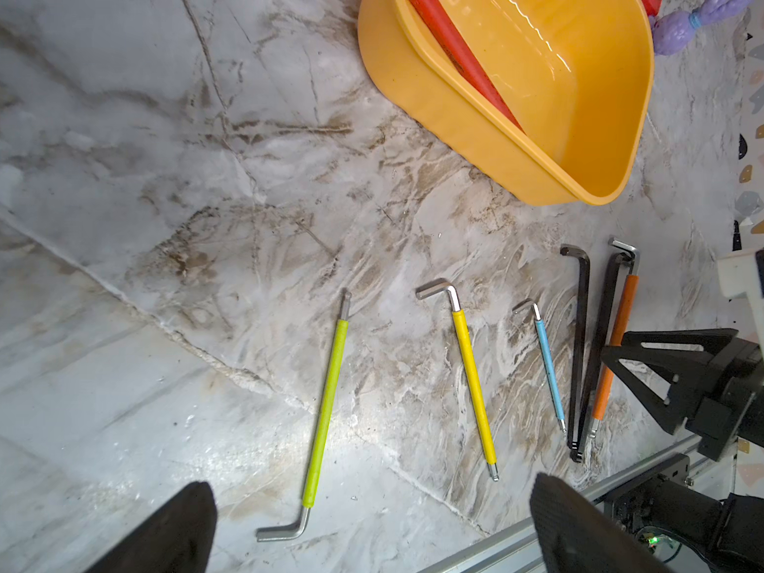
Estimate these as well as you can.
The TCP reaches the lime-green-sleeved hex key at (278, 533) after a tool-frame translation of 2 inches to the left, 5 inches down and 3 inches forward.
